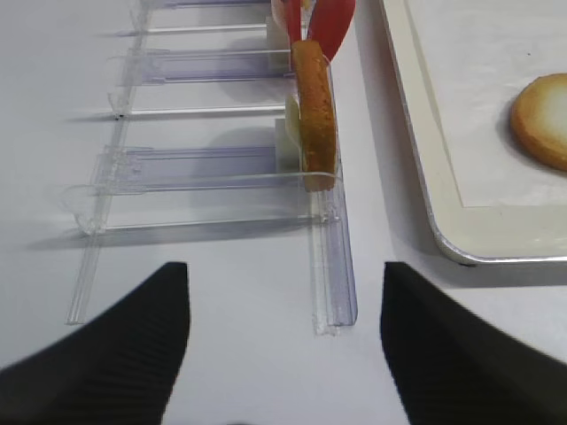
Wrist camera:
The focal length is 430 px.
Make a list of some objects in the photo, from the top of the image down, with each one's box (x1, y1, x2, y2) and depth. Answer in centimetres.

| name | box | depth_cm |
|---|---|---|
| red object | [307, 0, 355, 62] | 33.9 |
| clear acrylic rack | [64, 0, 357, 334] | 35.2 |
| beige tray | [382, 0, 567, 264] | 29.9 |
| brown bread slice | [291, 40, 337, 191] | 24.6 |

